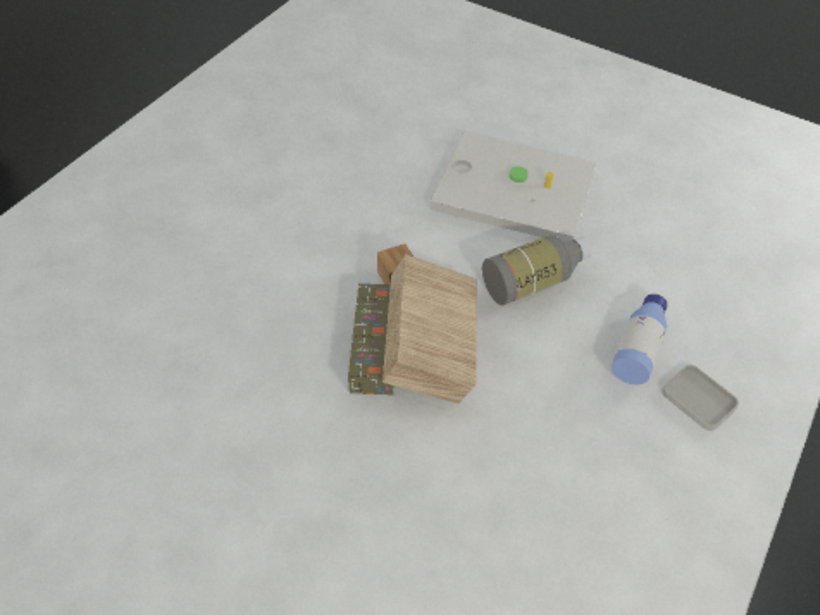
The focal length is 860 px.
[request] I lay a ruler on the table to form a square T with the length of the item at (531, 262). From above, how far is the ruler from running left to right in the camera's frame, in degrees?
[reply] ~63 degrees
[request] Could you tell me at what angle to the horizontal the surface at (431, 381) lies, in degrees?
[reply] ~89 degrees
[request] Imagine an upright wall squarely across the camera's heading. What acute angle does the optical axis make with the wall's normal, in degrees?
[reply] ~50 degrees
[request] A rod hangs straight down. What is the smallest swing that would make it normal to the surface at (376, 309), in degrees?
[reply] ~0 degrees
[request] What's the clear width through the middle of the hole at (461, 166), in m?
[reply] ~0.03m
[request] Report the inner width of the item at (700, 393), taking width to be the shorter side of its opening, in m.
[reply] ~0.05m
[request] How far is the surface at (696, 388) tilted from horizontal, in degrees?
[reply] ~1 degree
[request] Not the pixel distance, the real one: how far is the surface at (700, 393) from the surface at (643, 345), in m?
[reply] ~0.09m
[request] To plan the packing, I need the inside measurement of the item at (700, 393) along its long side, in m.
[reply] ~0.07m
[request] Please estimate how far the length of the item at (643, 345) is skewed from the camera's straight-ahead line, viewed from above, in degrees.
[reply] ~25 degrees
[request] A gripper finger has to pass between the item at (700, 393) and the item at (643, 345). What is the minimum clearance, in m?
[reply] ~0.02m
